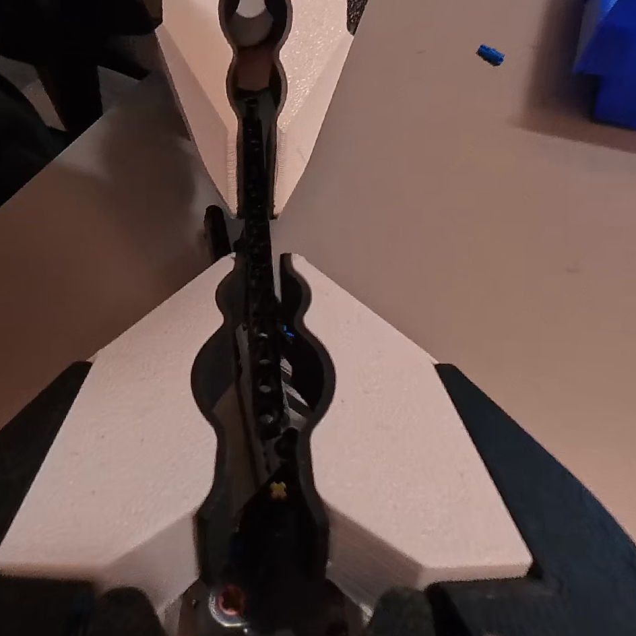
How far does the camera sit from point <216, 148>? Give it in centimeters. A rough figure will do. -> ~16cm
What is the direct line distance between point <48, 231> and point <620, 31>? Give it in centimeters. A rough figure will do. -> ~26cm
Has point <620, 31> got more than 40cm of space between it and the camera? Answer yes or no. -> no
